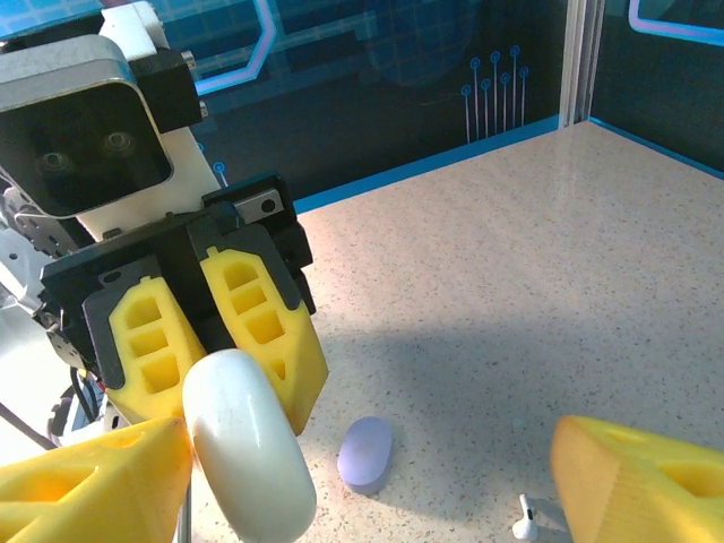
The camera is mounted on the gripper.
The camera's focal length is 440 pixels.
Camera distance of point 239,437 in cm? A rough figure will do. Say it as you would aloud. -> nine centimetres
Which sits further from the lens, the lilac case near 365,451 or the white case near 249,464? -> the lilac case
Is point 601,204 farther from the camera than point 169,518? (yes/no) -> yes
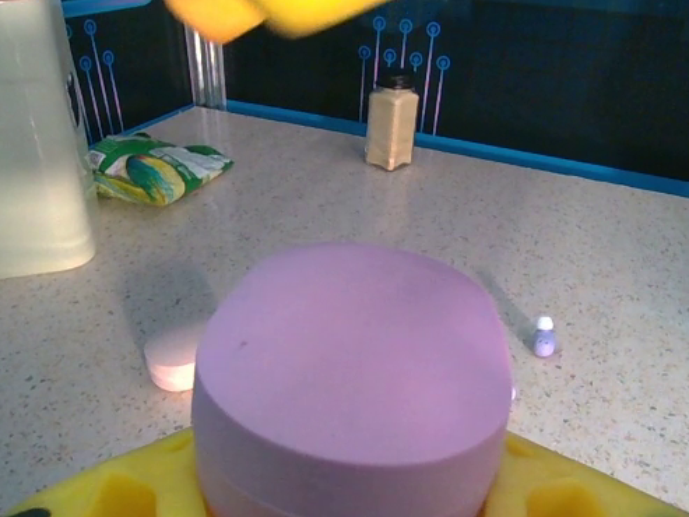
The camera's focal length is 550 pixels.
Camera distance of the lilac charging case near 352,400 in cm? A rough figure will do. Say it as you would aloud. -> six centimetres
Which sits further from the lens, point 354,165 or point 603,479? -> point 354,165
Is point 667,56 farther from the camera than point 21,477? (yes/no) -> yes
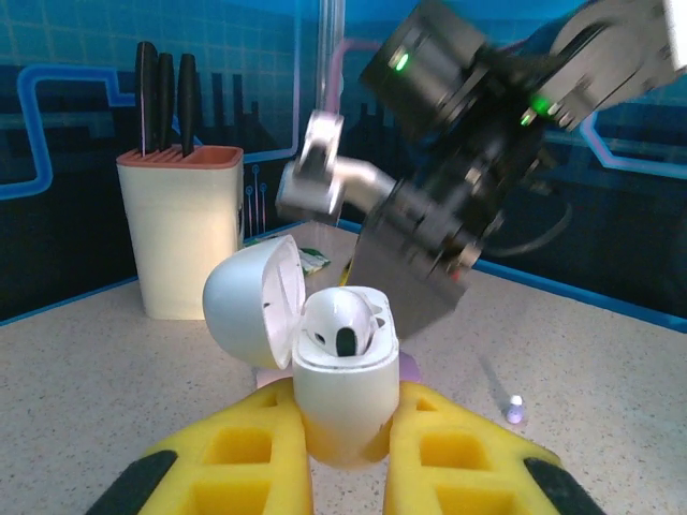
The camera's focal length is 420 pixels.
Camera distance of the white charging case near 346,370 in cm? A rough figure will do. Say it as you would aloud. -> seven centimetres
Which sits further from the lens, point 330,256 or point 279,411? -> point 330,256
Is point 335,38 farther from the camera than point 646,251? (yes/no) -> yes
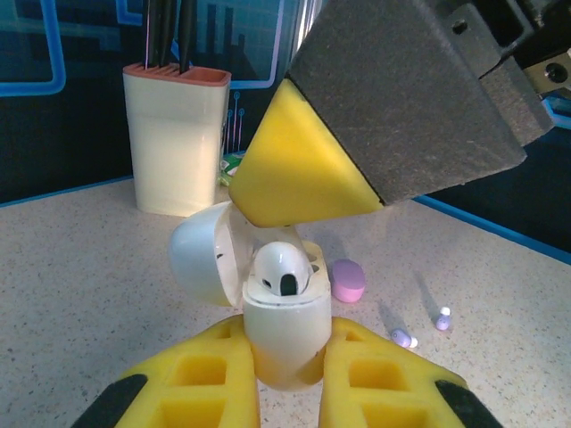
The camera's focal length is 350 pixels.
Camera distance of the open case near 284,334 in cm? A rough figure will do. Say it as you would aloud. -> eight centimetres
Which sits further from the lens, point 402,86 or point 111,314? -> point 111,314
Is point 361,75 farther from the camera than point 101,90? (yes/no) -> no
